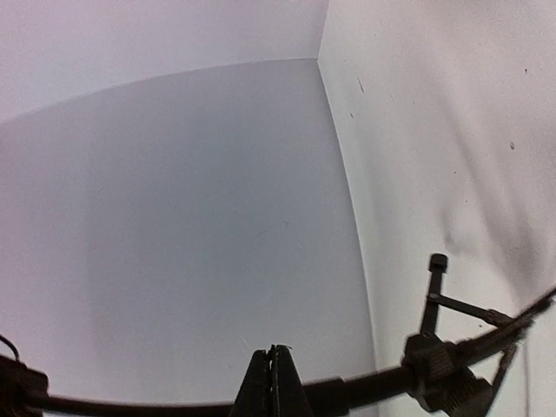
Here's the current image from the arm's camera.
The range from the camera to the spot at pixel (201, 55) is 54 centimeters.
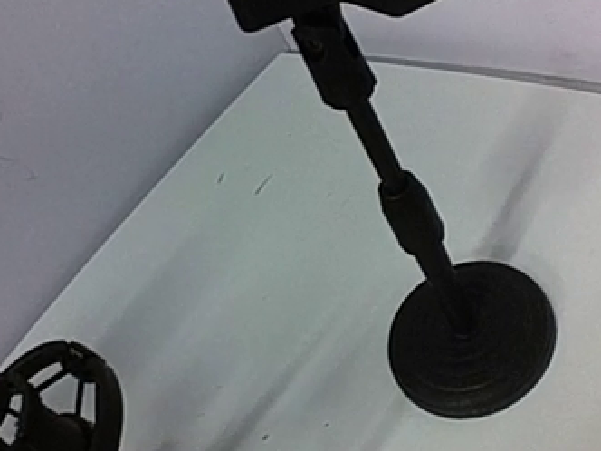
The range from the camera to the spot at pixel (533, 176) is 45 centimeters.
